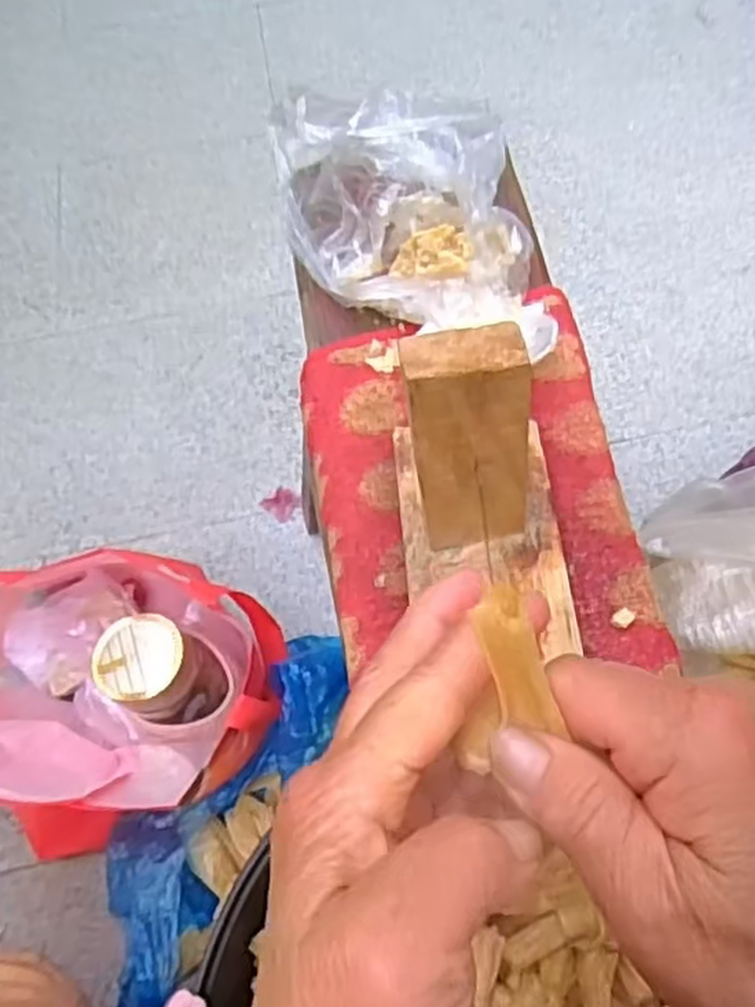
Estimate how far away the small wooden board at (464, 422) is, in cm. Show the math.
Edges: (460, 330), (492, 538)
Real size: about 8.3 cm
Size in the image = sqrt((492 - 460)^2 + (538 - 330)^2) = 210 px
Focal length: about 830 px
Depth = focal length * real size / size in the image = 830 * 8.3 / 210 = 32.8 cm
